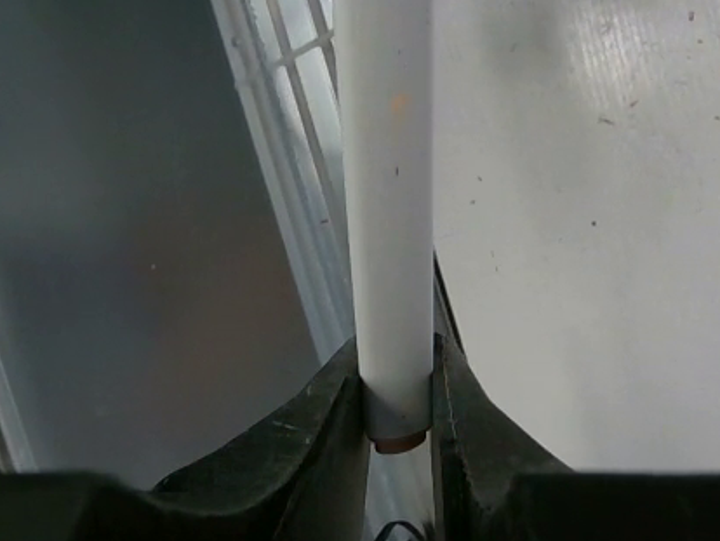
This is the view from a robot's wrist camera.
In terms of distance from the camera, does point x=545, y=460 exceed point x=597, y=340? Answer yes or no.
no
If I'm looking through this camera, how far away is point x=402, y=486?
0.420 metres
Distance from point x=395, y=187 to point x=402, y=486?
0.356 metres
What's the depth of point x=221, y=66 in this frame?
0.441 metres
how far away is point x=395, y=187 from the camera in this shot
0.095 metres
